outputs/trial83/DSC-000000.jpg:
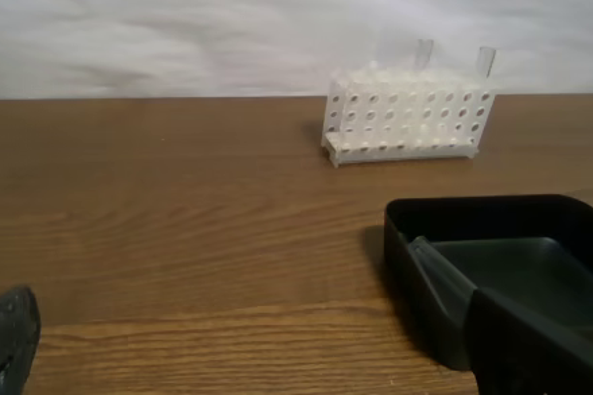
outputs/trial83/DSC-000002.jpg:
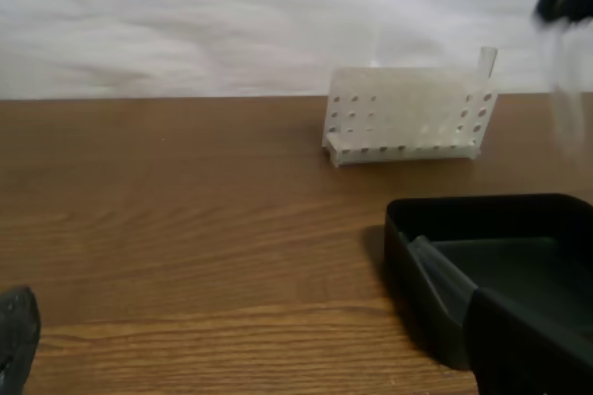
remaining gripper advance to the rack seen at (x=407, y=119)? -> 38.0 cm
